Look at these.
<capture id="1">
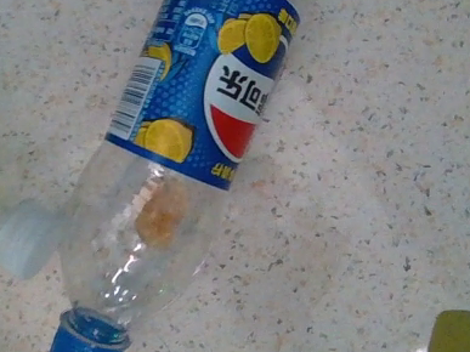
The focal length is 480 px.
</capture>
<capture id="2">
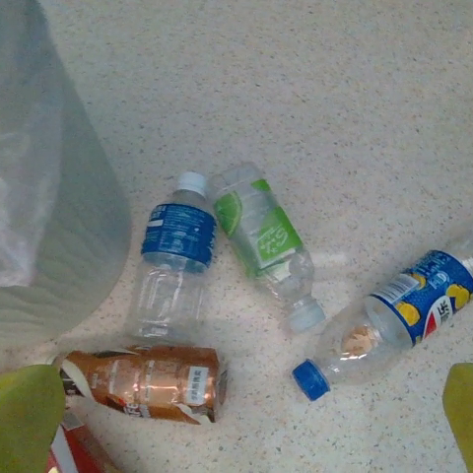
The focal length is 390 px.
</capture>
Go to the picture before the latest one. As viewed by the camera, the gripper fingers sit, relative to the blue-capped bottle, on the right.
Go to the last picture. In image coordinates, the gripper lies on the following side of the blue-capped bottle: left.
